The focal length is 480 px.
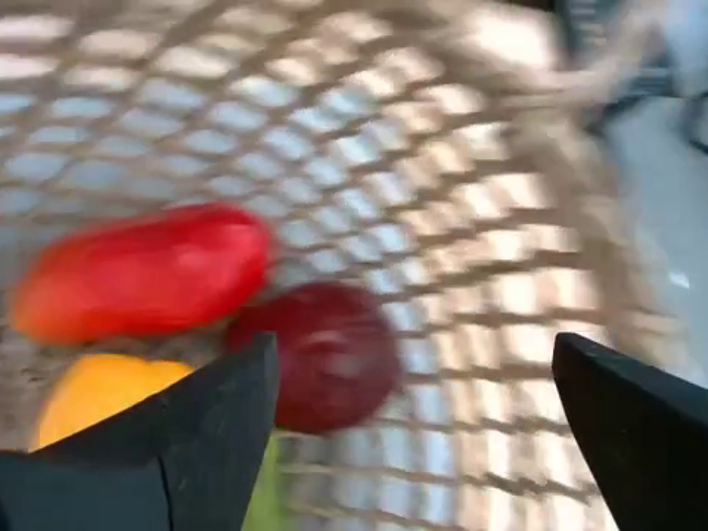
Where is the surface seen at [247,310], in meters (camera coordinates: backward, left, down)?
(-0.245, 0.054, 0.023)

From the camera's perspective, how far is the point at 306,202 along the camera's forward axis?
26.3cm

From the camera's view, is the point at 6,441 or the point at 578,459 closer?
the point at 578,459

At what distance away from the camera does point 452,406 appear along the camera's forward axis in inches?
10.21

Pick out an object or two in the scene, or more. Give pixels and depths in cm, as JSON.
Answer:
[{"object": "red chili", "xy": [146, 273], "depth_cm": 21.4}, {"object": "dark red fruit", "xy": [331, 354], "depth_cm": 22.3}]

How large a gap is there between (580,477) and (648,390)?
0.14m

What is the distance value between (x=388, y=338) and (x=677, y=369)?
12.5 cm

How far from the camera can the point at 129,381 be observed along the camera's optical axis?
19.1 cm

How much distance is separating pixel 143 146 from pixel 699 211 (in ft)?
6.76

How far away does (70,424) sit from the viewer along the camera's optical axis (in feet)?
0.58

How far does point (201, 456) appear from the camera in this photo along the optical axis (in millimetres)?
68

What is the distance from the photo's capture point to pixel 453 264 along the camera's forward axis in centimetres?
23.9

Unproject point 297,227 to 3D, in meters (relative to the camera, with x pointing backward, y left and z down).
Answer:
(-0.274, 0.032, -0.021)

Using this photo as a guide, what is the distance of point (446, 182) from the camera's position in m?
0.20

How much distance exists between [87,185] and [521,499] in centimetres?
26.1

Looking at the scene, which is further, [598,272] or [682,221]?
[682,221]

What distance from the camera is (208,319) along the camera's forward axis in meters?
0.23

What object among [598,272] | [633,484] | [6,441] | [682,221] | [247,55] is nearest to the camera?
[633,484]
